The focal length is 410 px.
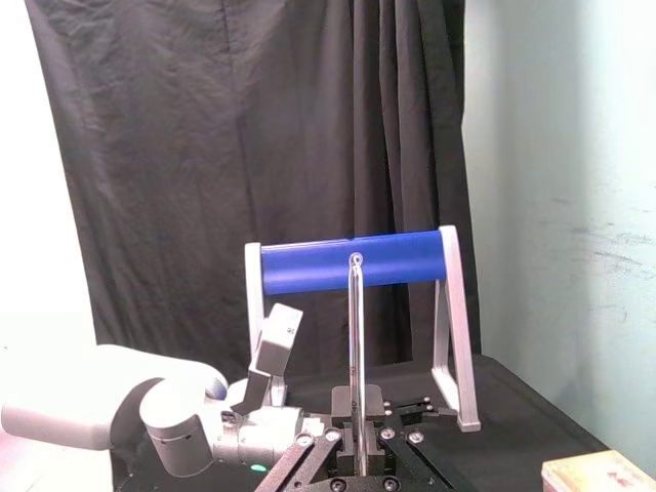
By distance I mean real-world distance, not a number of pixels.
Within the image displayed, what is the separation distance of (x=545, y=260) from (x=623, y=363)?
0.294 m

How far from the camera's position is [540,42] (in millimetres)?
923

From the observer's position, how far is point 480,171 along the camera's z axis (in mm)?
1275

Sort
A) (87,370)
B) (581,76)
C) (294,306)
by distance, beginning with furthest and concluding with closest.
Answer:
(294,306) → (581,76) → (87,370)

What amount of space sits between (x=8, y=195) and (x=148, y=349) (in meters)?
0.784

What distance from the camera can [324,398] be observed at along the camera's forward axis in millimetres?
685

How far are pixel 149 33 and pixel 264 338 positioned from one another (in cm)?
134.9

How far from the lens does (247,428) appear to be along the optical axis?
366 mm

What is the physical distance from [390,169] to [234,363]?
851mm

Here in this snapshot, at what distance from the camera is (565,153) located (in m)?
0.889

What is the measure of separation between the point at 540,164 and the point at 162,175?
1.134 meters

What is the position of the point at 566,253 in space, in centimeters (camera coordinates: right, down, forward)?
(54.0, 0.3, 92.5)

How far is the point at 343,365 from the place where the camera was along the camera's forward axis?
3.986 feet

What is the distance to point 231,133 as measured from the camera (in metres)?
1.255

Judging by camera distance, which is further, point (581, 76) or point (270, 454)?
point (581, 76)

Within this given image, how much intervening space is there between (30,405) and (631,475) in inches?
22.58

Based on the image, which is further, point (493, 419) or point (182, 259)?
point (182, 259)

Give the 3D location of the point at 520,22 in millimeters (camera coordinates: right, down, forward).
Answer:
(464, -569, 985)

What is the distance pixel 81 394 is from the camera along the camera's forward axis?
0.391 metres

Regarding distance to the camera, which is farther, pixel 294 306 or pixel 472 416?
pixel 294 306

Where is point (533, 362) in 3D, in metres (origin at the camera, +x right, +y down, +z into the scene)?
(0.562, 0.307, 1.119)

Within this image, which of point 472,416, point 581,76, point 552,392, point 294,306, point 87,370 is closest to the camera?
point 87,370

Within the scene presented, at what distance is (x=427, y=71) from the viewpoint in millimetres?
859
